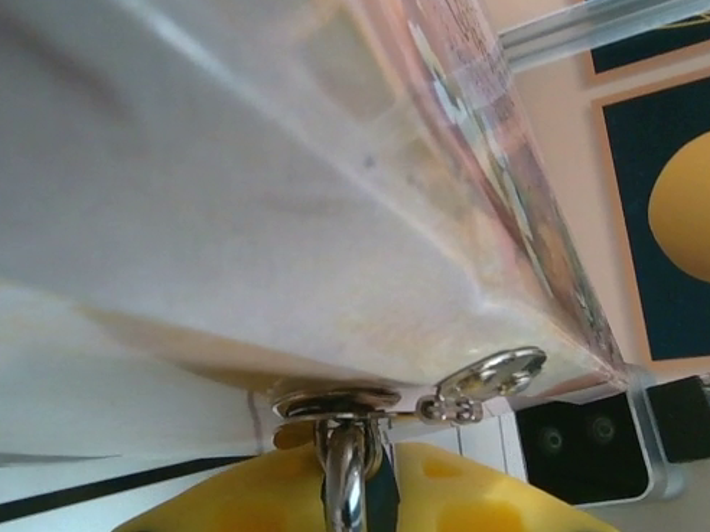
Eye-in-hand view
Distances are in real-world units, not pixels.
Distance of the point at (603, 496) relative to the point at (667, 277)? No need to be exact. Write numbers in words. Five hundred thirty-eight millimetres
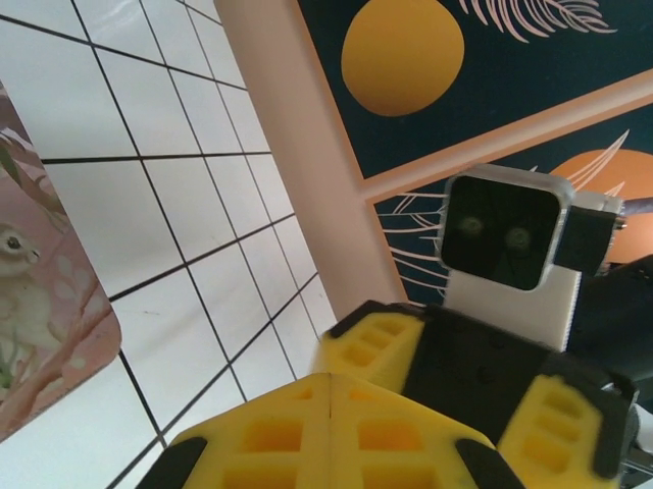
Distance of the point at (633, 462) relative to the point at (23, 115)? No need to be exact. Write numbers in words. Four hundred thirty-six millimetres
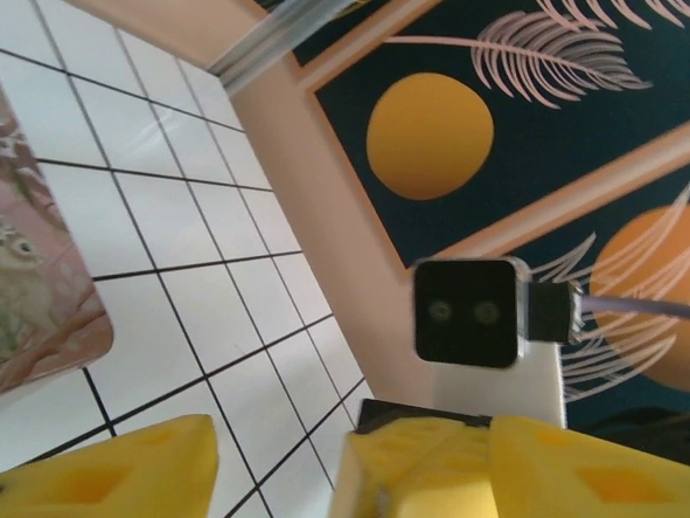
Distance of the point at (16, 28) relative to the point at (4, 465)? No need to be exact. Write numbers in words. Three hundred fifty-two millimetres
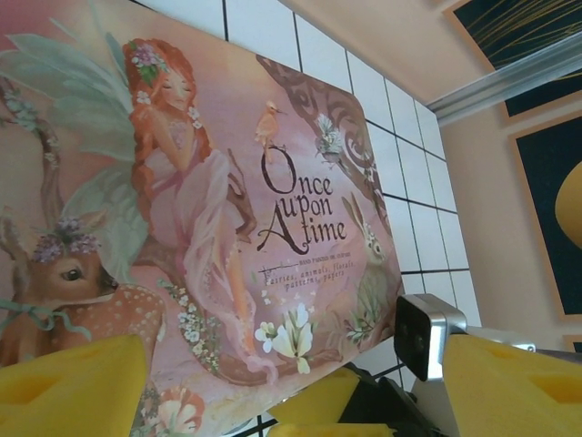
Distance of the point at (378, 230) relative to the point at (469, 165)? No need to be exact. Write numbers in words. Five hundred thirty-three millimetres
